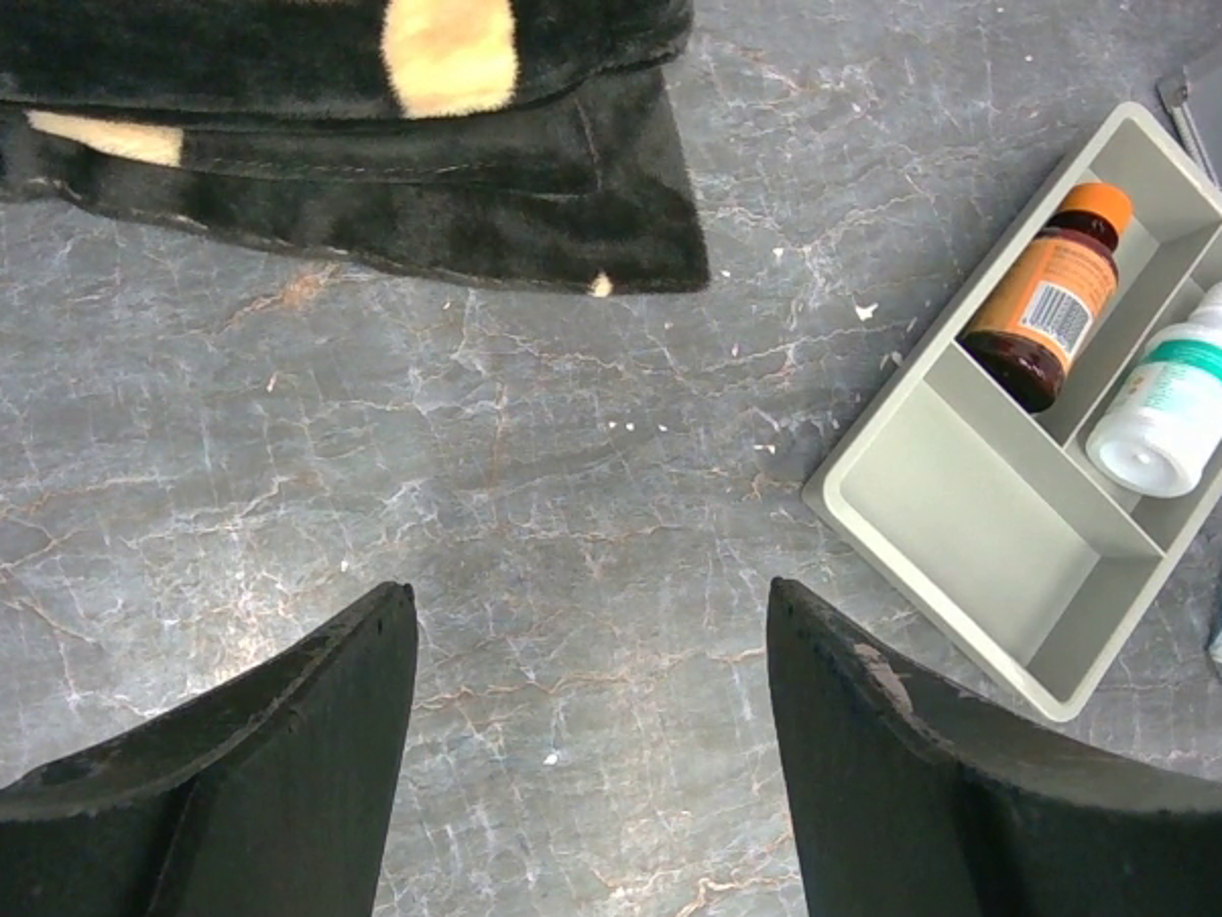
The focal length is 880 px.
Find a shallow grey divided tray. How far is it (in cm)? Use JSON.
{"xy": [1025, 549], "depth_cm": 38.6}
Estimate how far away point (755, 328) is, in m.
0.37
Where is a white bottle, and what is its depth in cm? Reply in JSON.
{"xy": [1157, 436], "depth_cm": 35.8}
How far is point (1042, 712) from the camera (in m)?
0.34
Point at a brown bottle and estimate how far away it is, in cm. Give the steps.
Position in the image: (1031, 326)
Edges: (1017, 262), (1096, 315)
Size in the image = sqrt((1096 - 1017)**2 + (315 - 262)**2) = 95 px
Actual size ~ 3.8 cm
Depth = focal length * actual size / size in the image = 880 * 3.8 / 95 = 35.2 cm
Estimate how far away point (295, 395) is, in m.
0.32
